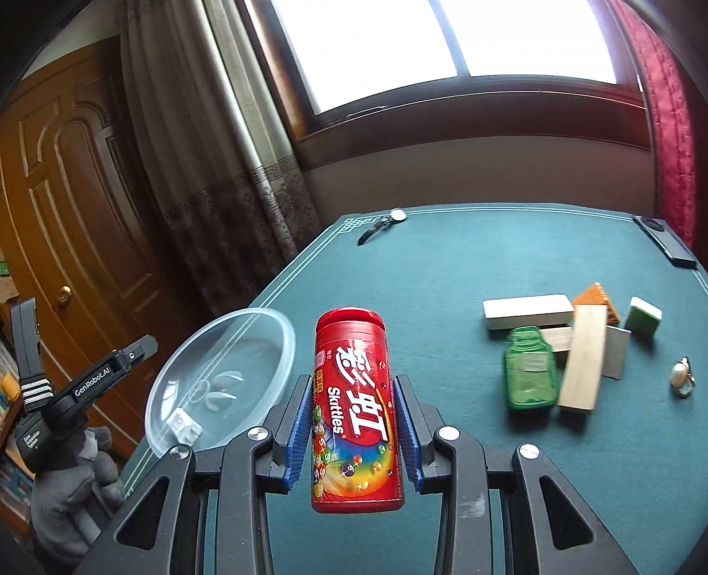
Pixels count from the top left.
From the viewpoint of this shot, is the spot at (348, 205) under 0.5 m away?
No.

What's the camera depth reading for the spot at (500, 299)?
0.245 m.

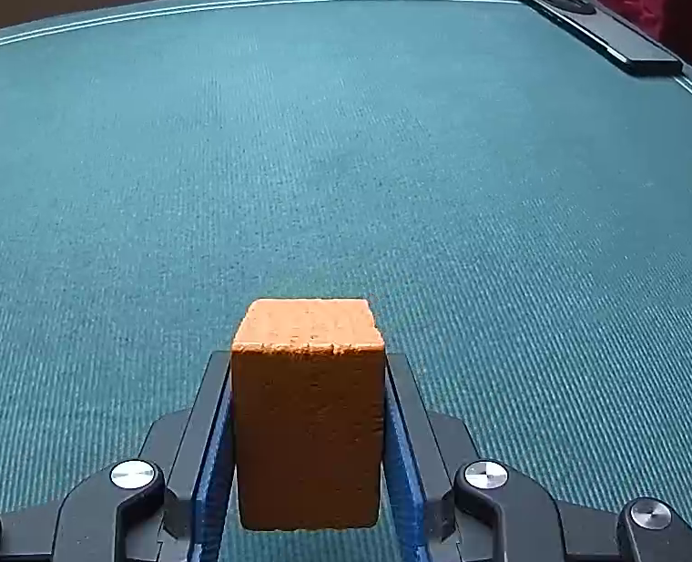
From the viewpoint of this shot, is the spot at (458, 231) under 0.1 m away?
No.

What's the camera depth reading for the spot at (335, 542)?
0.149 m.

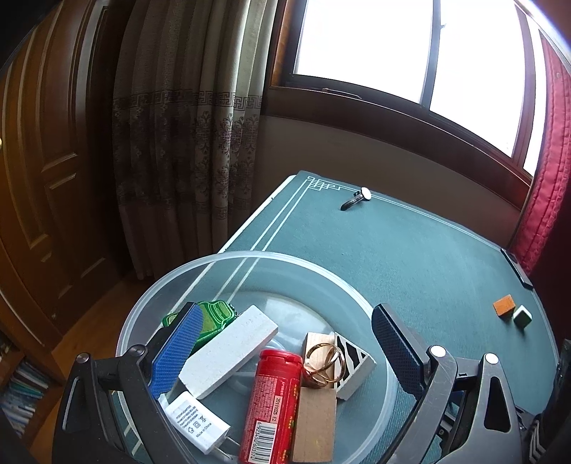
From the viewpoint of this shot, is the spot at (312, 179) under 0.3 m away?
No.

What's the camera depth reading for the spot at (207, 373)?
0.136 m.

